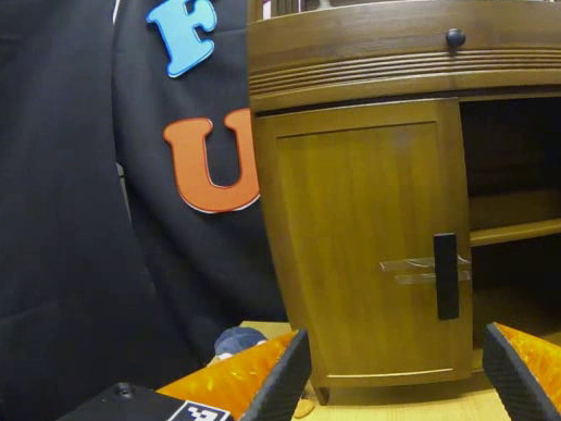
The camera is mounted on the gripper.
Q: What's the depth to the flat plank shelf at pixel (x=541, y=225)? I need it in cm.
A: About 38.7 cm.
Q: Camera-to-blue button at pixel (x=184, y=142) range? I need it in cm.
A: No blue button visible.
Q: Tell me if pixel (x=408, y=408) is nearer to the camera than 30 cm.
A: No.
